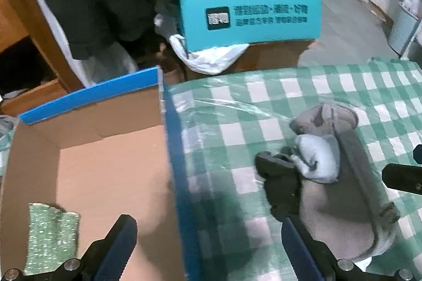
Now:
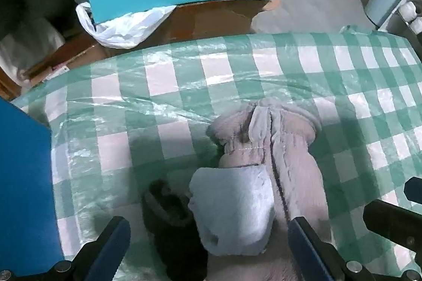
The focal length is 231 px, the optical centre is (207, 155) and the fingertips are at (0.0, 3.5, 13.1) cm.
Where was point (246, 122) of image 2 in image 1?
[318, 113]
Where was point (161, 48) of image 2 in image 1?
[255, 73]
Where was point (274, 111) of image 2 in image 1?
[334, 106]
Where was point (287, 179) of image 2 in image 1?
[345, 143]
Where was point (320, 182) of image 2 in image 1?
[364, 154]
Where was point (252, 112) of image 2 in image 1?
[322, 107]
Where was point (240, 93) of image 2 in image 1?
[307, 103]
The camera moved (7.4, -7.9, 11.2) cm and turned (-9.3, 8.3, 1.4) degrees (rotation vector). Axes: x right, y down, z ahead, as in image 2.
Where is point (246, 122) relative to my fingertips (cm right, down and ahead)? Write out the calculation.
Match in image 1: (318, 113)
Lens distortion: too large to triangulate
Estimated depth ≈ 17.1 cm
Right of the camera = (x - centre x) * depth / focal length = (246 - 207) * 17.1 / 231 = 2.9 cm
Down from the camera = (y - centre y) * depth / focal length = (122 - 155) * 17.1 / 231 = -2.4 cm
Offset = (right, down, depth) - fingertips = (2.9, -2.4, 17.1) - (0.0, 3.5, 13.1) = (2.9, -5.9, 4.0) cm
Would the fingertips close on that exact spot? no
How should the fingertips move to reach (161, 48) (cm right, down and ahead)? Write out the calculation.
Match in image 1: (255, 73)
Lens distortion: too large to triangulate
Estimated depth ≈ 22.8 cm
Right of the camera ≈ -5.0 cm
Down from the camera ≈ -11.6 cm
Offset = (right, down, depth) - fingertips = (-5.0, -11.6, 22.8) - (0.0, 3.5, 13.1) = (-5.0, -15.1, 9.7) cm
Would the fingertips close on that exact spot? no
